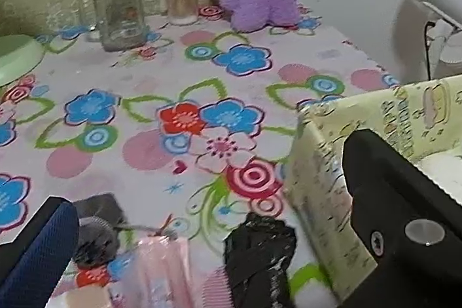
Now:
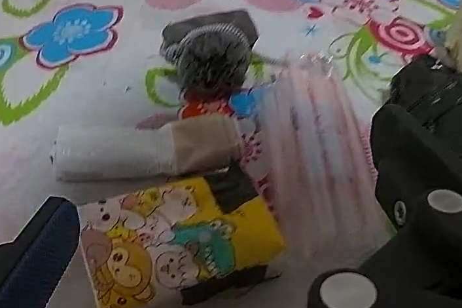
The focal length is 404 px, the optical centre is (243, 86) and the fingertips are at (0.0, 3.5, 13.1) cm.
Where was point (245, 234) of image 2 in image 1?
out of view
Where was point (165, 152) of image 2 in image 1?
out of view
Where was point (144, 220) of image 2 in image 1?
out of view
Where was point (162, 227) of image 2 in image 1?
out of view
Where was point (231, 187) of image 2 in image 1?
out of view
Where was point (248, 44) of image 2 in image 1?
[111, 227]
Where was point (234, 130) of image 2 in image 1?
[104, 299]
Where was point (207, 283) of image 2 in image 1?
out of view
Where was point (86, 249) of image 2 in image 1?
out of view
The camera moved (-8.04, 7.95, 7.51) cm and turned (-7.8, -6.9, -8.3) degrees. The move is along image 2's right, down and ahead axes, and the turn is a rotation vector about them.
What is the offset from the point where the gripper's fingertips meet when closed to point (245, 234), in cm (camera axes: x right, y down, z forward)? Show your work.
Same point in image 1: out of view, so can't triangulate
Depth ≈ 14.2 cm
Right of the camera ≈ 0.1 cm
Down from the camera ≈ 5.5 cm
From the fingertips = (right, down, depth) - fingertips = (0.1, 5.5, 14.2) - (0.0, 3.5, 13.1) = (0.1, 2.0, 1.1) cm
Between the fingers? no
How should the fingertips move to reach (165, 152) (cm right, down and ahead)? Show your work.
Same point in image 1: out of view, so can't triangulate
Depth ≈ 19.0 cm
Right of the camera = (x - centre x) · depth / focal length = (165 - 243) · 19.0 / 404 = -3.7 cm
Down from the camera = (y - centre y) · depth / focal length = (152 - 86) · 19.0 / 404 = 3.1 cm
From the fingertips = (right, down, depth) - fingertips = (-3.7, 3.1, 19.0) - (0.0, 3.5, 13.1) = (-3.7, -0.4, 5.9) cm
Between the fingers? no
